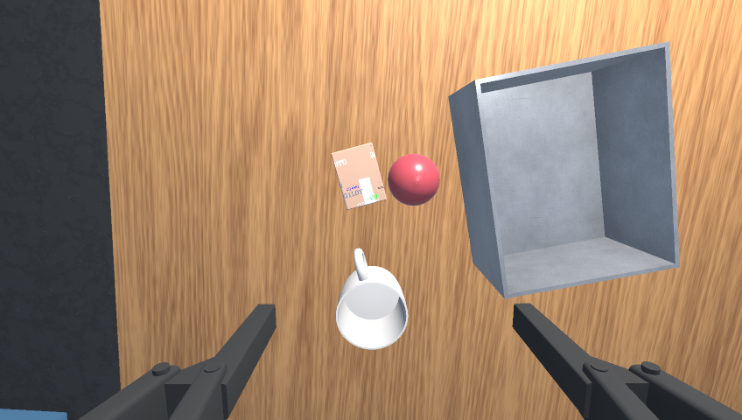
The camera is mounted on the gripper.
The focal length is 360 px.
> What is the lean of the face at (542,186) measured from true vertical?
Approx. 90 deg.
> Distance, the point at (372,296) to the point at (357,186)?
Approx. 14.0 centimeters.
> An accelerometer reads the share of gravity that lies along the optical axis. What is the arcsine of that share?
Approx. 80 deg.
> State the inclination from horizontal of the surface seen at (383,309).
Approx. 0 deg.
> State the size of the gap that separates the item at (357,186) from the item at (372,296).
Approx. 4.4 centimeters.
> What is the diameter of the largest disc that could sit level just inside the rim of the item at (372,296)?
Approx. 7.3 centimeters.
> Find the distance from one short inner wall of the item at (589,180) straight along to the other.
Approx. 19.2 centimeters.
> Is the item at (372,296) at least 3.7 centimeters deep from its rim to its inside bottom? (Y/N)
Y.
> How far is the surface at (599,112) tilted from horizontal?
Approx. 90 deg.
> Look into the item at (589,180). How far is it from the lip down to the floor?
Approx. 10.2 centimeters.
